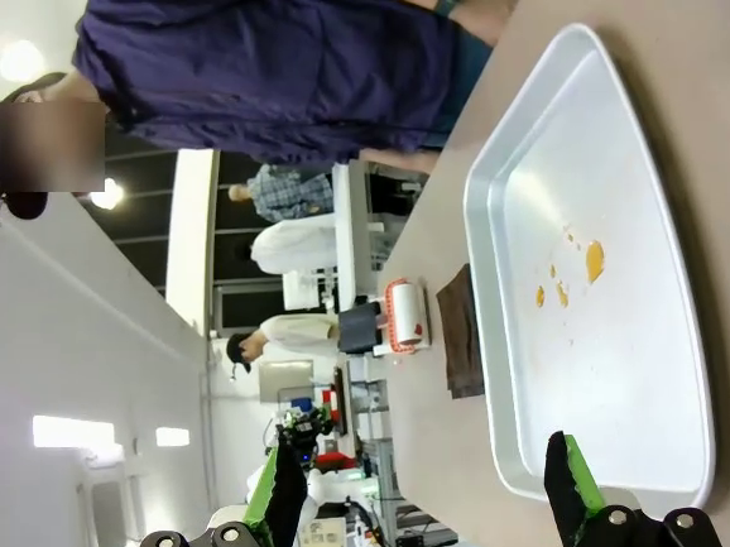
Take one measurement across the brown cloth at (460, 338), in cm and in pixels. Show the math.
Real size ≈ 16.8 cm
Edge pixels: (453, 280), (467, 395)
Apparent size = sqrt((467 - 453)^2 + (395 - 280)^2) = 116 px
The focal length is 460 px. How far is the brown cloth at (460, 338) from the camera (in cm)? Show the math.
Distance = focal length * real size / apparent size = 460 * 16.8 / 116 = 66.6 cm
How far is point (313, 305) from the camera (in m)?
5.30
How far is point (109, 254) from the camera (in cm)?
308.5
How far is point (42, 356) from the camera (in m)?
2.05
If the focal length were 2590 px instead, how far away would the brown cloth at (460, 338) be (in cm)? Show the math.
Distance = focal length * real size / apparent size = 2590 * 16.8 / 116 = 375.1 cm
